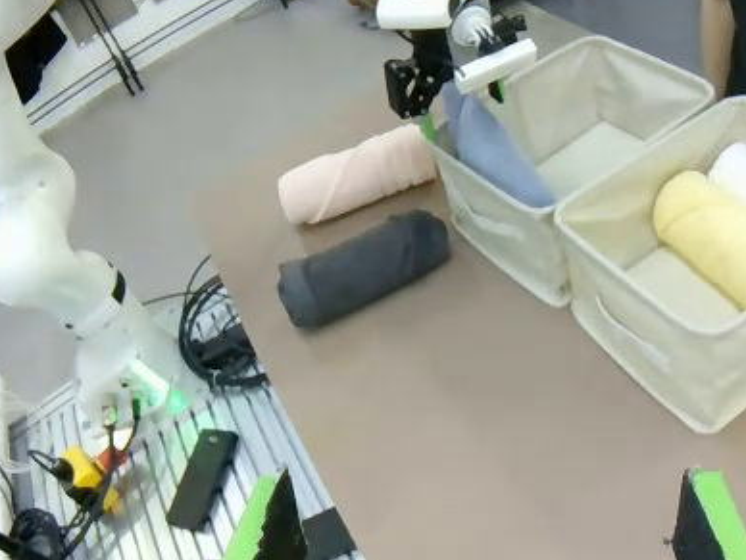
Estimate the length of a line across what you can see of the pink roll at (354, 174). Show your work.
Actual size ≈ 7.8 cm
Endpoints: (345, 151), (366, 205)
Size in the image = √((366 - 345)² + (205 - 151)²) = 58 px
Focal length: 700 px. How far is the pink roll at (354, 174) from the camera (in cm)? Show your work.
Distance from the camera = focal length · actual size / size in the image = 700 · 7.8 / 58 = 94.1 cm
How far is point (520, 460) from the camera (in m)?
0.65
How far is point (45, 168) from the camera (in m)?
0.77
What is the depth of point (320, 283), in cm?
77.9
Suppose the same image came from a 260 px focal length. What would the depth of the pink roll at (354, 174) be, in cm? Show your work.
Distance from the camera = focal length · actual size / size in the image = 260 · 7.8 / 58 = 35.0 cm
